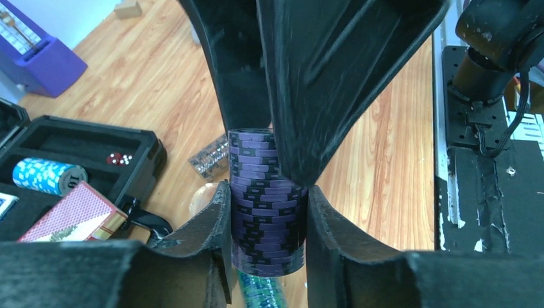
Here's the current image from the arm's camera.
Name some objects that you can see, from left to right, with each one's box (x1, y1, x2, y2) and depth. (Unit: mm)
- black plastic case: [0, 99, 172, 241]; 386 mm
- white poker chip stack: [12, 158, 88, 196]; 315 mm
- red playing card deck: [19, 182, 127, 242]; 276 mm
- red dice: [106, 152, 123, 165]; 345 mm

